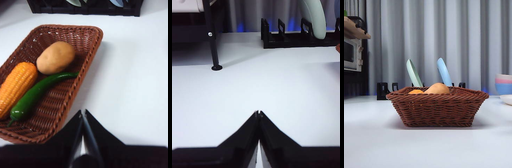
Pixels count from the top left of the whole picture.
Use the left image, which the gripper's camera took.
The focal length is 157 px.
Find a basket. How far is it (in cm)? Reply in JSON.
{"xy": [84, 63], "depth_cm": 31.0}
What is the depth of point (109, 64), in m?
0.390
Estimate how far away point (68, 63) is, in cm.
34.7
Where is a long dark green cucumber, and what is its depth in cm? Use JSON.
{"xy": [36, 93], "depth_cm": 31.6}
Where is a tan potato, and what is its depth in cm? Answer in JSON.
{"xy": [55, 57], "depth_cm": 32.7}
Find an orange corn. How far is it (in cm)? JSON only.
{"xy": [14, 89], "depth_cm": 31.4}
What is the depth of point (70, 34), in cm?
40.9
